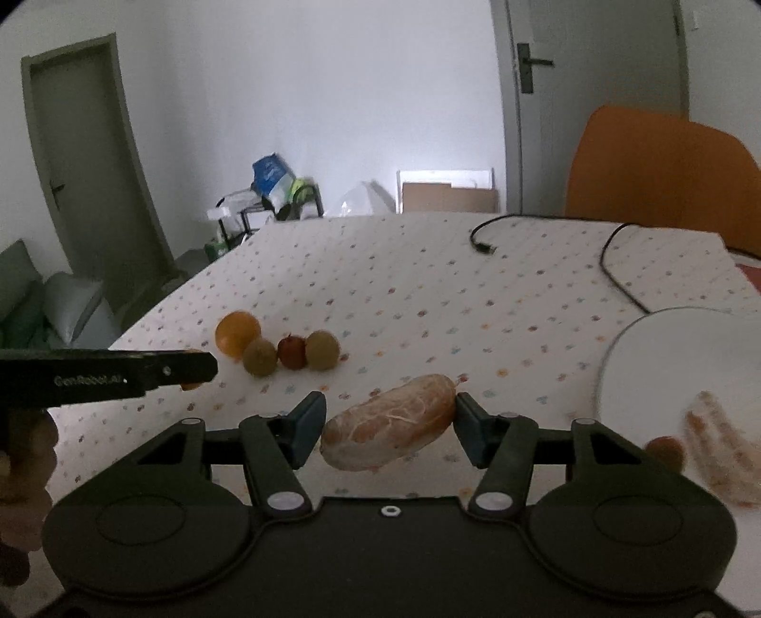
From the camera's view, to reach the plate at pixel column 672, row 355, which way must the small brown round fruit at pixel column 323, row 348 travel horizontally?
Right.
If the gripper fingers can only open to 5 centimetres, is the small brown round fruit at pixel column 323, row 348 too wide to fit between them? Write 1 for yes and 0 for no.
0
